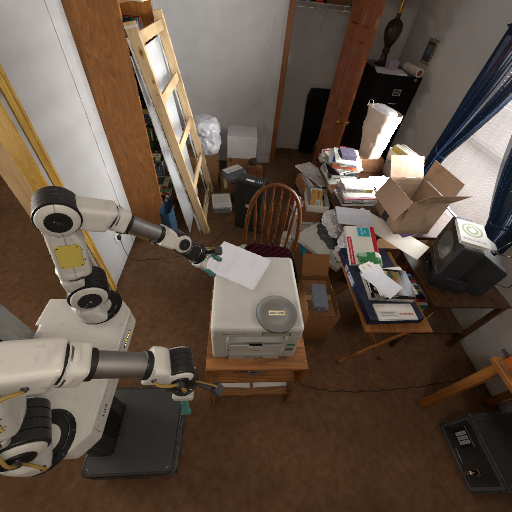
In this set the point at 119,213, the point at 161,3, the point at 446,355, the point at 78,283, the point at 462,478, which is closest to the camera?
the point at 119,213

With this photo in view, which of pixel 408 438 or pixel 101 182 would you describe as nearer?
pixel 408 438

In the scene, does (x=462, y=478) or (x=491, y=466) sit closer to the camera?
(x=491, y=466)

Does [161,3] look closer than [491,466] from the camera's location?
No

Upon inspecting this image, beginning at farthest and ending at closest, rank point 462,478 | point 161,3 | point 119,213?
1. point 161,3
2. point 462,478
3. point 119,213

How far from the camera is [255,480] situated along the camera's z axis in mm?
1471

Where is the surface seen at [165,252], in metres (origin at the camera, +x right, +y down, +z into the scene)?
(-0.899, -0.035, 2.577)

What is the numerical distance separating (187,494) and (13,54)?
7.641ft

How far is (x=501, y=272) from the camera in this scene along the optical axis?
5.041 ft

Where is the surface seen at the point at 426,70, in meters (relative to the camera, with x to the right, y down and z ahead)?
(1.733, -1.885, 2.636)

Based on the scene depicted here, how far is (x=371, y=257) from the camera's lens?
5.674 feet

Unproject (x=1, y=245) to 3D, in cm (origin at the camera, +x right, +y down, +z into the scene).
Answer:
(-241.7, -10.0, 246.3)

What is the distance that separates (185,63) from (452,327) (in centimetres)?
379.9

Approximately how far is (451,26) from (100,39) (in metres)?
2.92

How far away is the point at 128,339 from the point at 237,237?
6.706 ft

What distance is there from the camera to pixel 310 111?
389.3 centimetres

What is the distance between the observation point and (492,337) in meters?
1.90

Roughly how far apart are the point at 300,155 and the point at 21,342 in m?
4.39

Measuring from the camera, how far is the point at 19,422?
45.9cm

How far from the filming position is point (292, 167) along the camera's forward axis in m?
3.96

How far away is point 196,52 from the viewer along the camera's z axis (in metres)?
2.96

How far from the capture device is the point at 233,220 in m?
3.00

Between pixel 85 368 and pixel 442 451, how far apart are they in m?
2.18
